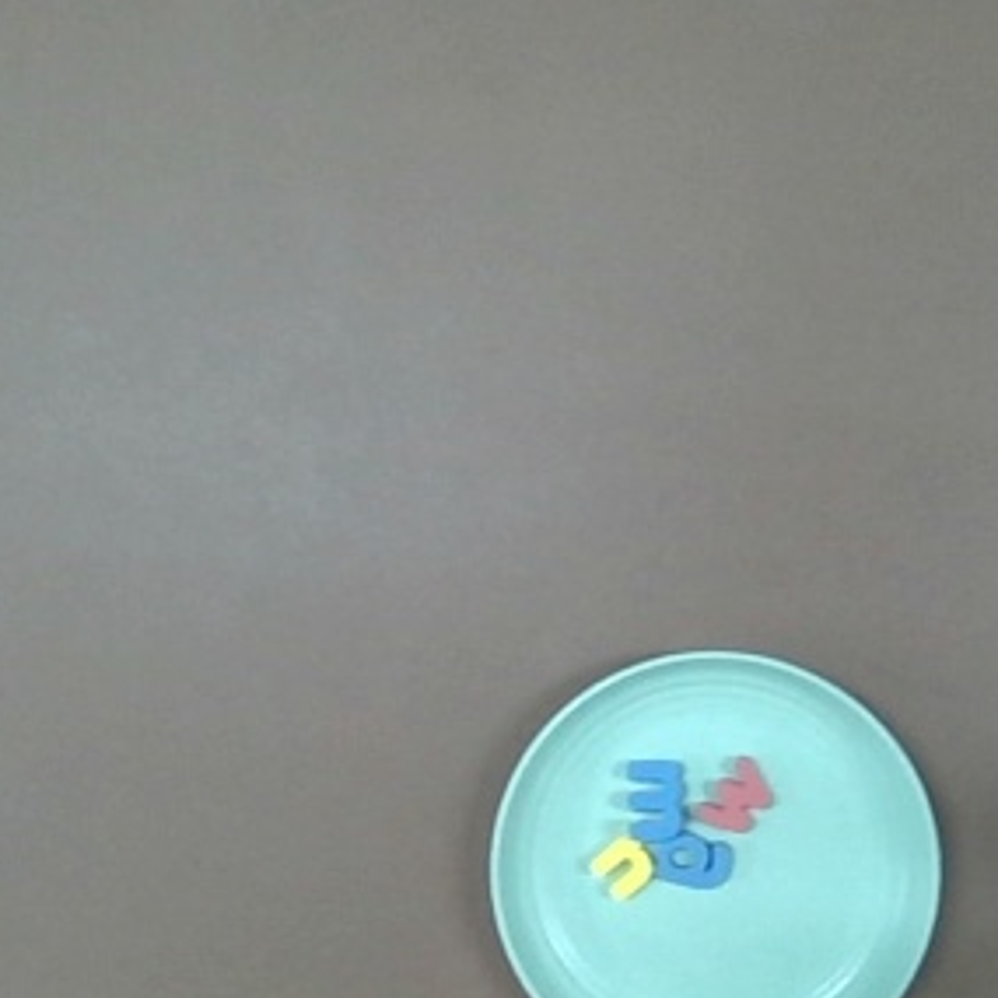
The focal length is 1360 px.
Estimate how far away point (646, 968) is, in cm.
62.9
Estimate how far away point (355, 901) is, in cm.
63.8
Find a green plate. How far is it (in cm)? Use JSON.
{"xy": [751, 982], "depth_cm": 62.6}
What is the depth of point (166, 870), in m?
0.641
